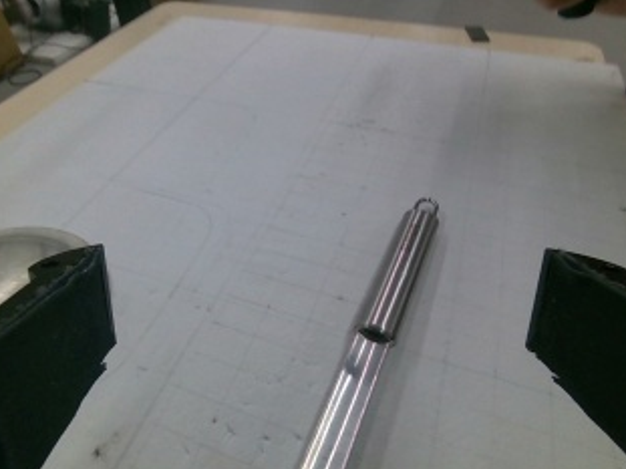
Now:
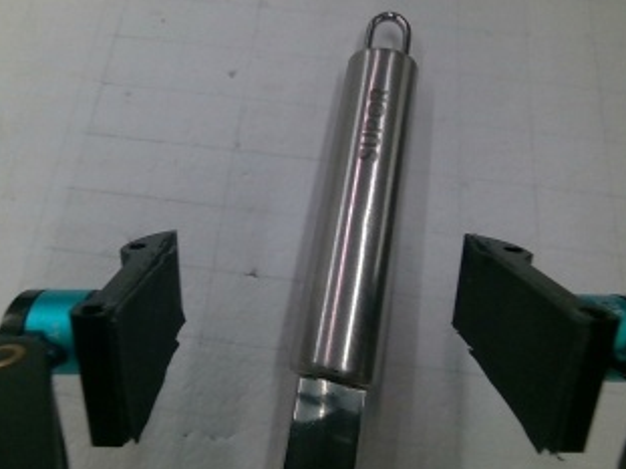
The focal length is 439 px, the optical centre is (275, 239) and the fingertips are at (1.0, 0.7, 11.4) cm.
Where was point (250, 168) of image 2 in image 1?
[346, 253]
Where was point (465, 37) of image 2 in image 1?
[470, 215]
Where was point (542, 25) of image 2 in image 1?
[516, 216]
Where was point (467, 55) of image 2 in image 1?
[470, 223]
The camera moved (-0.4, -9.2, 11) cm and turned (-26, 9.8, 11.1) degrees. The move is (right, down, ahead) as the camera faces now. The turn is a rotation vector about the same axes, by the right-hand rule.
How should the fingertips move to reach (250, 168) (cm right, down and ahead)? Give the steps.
Match in image 1: (346, 253)
Lens distortion: small
Without the rotation = (346, 253) rotated by (26, -9.8, -11.1) degrees = (253, 36)
Parallax in y = 36 − 168 = -132 px
Pixels from centre = 36 − 239 = -203 px
Depth = (focal length × move down − pixels from centre × move ahead) ÷ parallax = (439 × (-9.2) − (-203) × 11) ÷ (-132) = (-4038.8 − (-2233)) ÷ (-132) = -1805.8 ÷ (-132) = 13.7 cm
Right of the camera = (x − centre x) × depth ÷ focal length = (250 − 275) × 13.7 ÷ 439 = -0.8 cm
Down from the camera = (y − centre y) × depth ÷ focal length = (168 − 239) × 13.7 ÷ 439 = -2.2 cm
Offset = (right, down, depth) − fingertips = (-0.8, -2.2, 13.7) − (1.0, 0.7, 11.4) = (-1.8, -2.9, 2.3) cm
Between the fingers? no
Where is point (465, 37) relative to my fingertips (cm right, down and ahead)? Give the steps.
Match in image 1: (470, 215)
Lens distortion: small
Without the rotation = (470, 215) rotated by (26, -9.8, -11.1) degrees = (378, -32)
Parallax in x = 378 − 465 = -87 px
Pixels from centre = 378 − 275 = 103 px
Depth = (focal length × move right − pixels from centre × move ahead) ÷ parallax = (439 × (-0.4) − 103 × 11) ÷ (-87) = (-175.6 − 1133) ÷ (-87) = -1308.6 ÷ (-87) = 15.0 cm
Right of the camera = (x − centre x) × depth ÷ focal length = (465 − 275) × 15.0 ÷ 439 = 6.5 cm
Down from the camera = (y − centre y) × depth ÷ focal length = (37 − 239) × 15.0 ÷ 439 = -6.9 cm
Offset = (right, down, depth) − fingertips = (6.5, -6.9, 15.0) − (1.0, 0.7, 11.4) = (5.5, -7.6, 3.6) cm
Between the fingers? no
